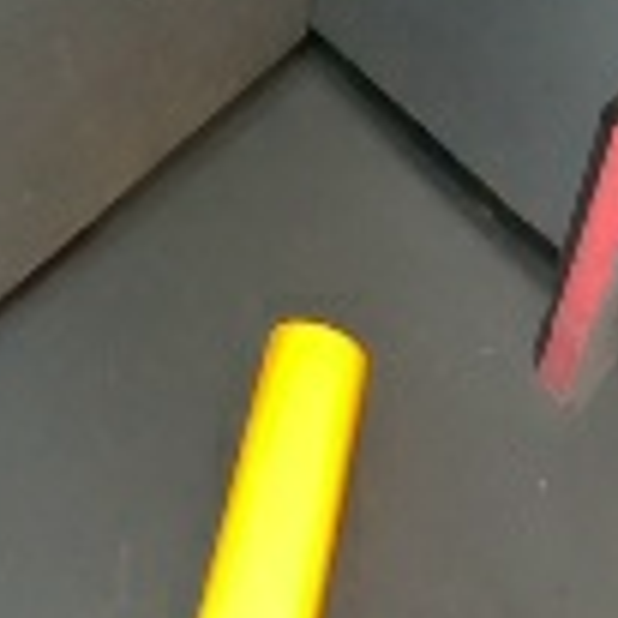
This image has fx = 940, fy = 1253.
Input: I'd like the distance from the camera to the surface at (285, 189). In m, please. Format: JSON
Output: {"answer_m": 0.377}
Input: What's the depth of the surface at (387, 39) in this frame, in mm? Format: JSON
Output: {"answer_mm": 391}
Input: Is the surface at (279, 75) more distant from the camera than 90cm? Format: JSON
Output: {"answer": false}
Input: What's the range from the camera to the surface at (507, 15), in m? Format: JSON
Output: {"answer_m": 0.365}
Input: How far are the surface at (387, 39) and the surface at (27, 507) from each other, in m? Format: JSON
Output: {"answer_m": 0.200}
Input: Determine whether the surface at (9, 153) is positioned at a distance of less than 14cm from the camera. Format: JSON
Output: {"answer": false}
